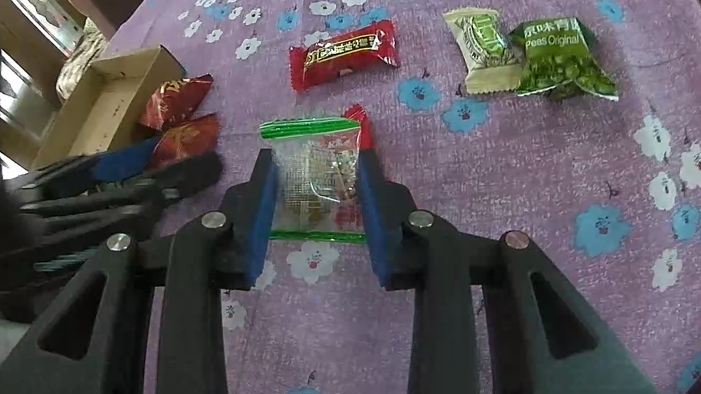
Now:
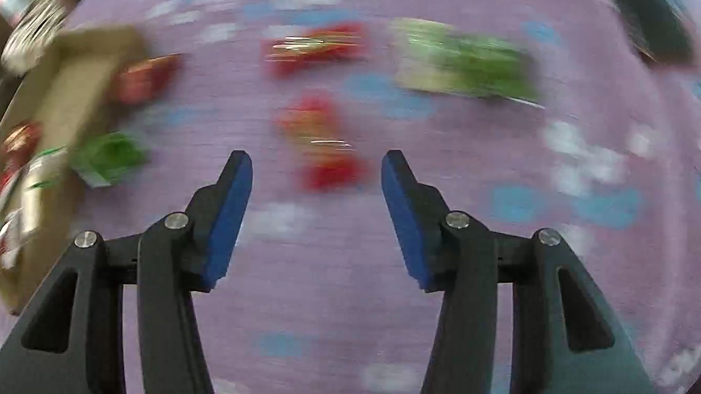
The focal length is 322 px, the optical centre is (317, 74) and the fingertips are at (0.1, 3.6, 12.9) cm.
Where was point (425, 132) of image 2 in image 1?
[484, 144]
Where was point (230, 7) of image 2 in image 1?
[259, 20]
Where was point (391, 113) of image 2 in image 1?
[441, 124]
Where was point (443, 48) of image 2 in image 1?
[495, 39]
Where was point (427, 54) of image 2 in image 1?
[477, 48]
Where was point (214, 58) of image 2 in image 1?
[245, 75]
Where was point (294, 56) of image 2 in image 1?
[328, 65]
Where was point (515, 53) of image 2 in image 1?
[581, 35]
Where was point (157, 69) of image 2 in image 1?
[189, 91]
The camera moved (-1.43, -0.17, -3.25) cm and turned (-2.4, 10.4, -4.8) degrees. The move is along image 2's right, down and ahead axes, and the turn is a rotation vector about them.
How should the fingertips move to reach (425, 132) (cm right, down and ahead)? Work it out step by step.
Same point in image 1: (484, 144)
Lens distortion: too large to triangulate
Depth ≈ 18.1 cm
Right of the camera ≈ 6.4 cm
Down from the camera ≈ 3.4 cm
Offset = (right, down, depth) - fingertips = (6.4, 3.4, 18.1) - (0.1, 3.6, 12.9) = (6.3, -0.2, 5.2) cm
Would the fingertips close on that exact spot? no
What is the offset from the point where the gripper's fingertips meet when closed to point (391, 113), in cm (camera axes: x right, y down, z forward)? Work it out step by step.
Same point in image 1: (441, 124)
Lens distortion: too large to triangulate
Depth ≈ 19.4 cm
Right of the camera = (x - centre x) · depth / focal length = (391 - 317) · 19.4 / 322 = 4.5 cm
Down from the camera = (y - centre y) · depth / focal length = (113 - 74) · 19.4 / 322 = 2.3 cm
Offset = (right, down, depth) - fingertips = (4.5, 2.3, 19.4) - (0.1, 3.6, 12.9) = (4.4, -1.3, 6.5) cm
Would the fingertips close on that exact spot? no
